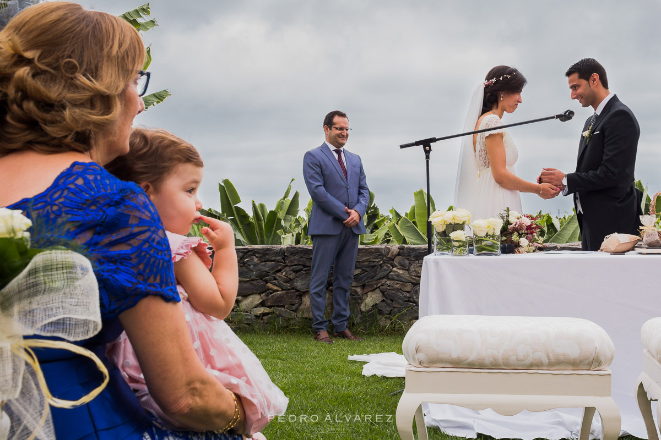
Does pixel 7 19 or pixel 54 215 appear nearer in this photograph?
pixel 54 215

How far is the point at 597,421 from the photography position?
9.72 ft

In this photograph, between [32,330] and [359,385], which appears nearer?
[32,330]

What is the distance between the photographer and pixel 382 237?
9.49 metres

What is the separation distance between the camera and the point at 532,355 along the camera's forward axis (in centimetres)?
210

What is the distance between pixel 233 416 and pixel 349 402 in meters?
2.76

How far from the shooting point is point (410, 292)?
272 inches

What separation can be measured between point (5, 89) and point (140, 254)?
0.41 m

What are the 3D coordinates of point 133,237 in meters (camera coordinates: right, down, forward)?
(-0.33, 0.03, 0.90)

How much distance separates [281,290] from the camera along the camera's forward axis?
23.2ft

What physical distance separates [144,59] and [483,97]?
360 cm

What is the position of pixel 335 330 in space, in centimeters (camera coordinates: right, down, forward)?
(6, 136, 657)

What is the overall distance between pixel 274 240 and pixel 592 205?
17.3 feet

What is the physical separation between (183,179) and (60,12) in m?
0.47

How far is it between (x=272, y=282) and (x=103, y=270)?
20.6 feet

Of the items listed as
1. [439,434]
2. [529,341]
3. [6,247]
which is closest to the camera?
[6,247]

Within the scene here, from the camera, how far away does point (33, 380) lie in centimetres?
78

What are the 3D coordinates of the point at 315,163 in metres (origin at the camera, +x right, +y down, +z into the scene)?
(-0.18, -0.68, 6.44)

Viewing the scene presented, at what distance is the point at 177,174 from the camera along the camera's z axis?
1330 millimetres

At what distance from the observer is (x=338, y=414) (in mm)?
3441

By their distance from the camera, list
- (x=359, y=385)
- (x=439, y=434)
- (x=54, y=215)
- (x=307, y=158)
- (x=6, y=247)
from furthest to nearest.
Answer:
(x=307, y=158) > (x=359, y=385) > (x=439, y=434) > (x=54, y=215) > (x=6, y=247)

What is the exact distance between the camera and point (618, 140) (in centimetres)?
403

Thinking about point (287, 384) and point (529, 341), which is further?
point (287, 384)
